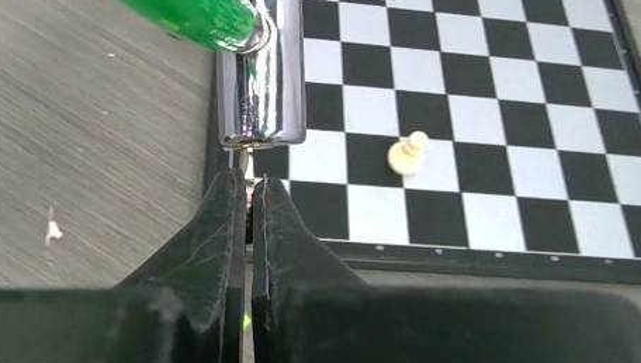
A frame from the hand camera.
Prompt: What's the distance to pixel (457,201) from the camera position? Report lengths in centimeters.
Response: about 38.3 cm

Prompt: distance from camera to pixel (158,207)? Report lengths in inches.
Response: about 14.3 in

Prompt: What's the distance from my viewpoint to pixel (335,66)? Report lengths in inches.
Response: about 16.0 in

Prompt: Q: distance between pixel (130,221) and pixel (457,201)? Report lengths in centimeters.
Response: about 19.8 cm

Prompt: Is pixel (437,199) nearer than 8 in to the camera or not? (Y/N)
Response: N

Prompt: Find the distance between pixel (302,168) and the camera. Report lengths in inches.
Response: about 14.6 in

